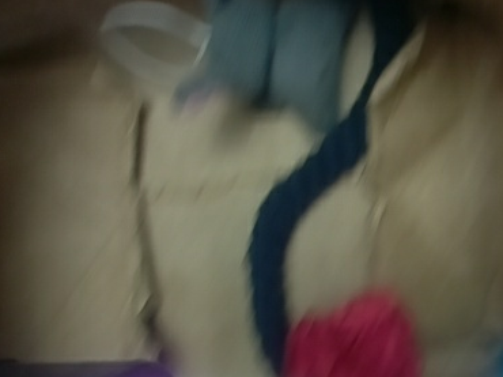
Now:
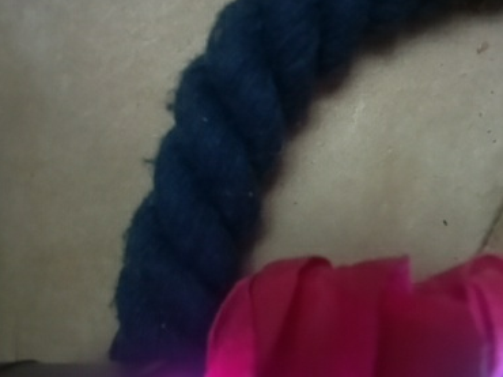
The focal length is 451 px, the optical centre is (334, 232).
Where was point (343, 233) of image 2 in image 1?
[315, 279]
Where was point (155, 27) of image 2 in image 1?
[226, 243]
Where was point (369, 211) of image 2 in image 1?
[320, 268]
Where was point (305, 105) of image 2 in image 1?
[285, 248]
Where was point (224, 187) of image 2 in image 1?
[274, 285]
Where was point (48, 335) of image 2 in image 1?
[232, 358]
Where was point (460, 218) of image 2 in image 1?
[351, 257]
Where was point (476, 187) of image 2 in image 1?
[351, 244]
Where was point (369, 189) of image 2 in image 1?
[316, 262]
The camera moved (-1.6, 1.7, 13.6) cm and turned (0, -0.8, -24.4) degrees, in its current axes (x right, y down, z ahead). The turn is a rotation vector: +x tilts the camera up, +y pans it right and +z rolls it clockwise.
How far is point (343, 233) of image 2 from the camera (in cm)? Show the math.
Match in image 1: (315, 279)
Lens distortion: small
Corrected for the turn = (315, 279) rotated by (0, 0.8, 24.4) degrees = (303, 268)
Shift in x = 303 − 343 = -40 px
Pixels from centre = 303 − 334 = -31 px
Depth = (focal length × move right − pixels from centre × move ahead) ÷ shift = (451 × (-1.6) − (-31) × 13.6) ÷ (-40) = (-721.6 − (-421.6)) ÷ (-40) = -300 ÷ (-40) = 7.5 cm
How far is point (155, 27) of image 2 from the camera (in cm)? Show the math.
Match in image 1: (226, 243)
Lens distortion: too large to triangulate
Estimated depth ≈ 6.9 cm
